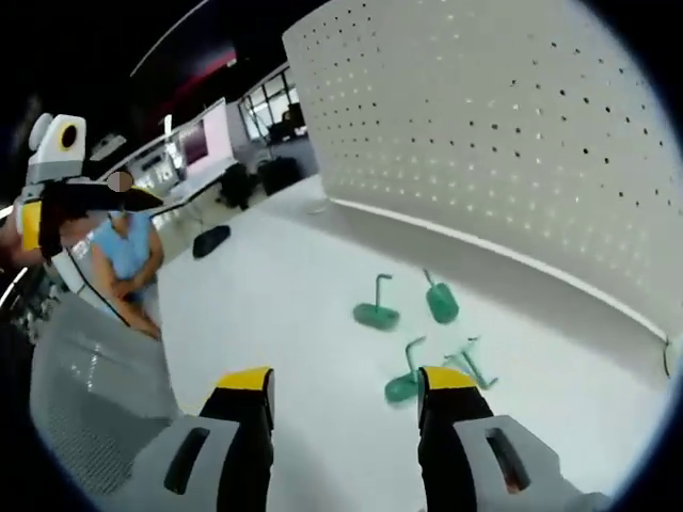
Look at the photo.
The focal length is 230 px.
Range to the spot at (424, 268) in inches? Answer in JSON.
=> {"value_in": 9.7}
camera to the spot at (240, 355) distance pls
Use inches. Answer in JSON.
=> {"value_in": 7.9}
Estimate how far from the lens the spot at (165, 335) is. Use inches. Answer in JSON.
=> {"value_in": 9.4}
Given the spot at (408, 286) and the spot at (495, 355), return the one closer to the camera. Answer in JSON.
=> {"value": "spot at (495, 355)"}
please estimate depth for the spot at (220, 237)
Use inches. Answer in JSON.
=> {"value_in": 16.4}
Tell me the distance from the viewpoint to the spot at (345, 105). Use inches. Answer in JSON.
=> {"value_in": 10.7}
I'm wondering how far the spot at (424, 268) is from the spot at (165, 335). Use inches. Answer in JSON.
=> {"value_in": 14.3}
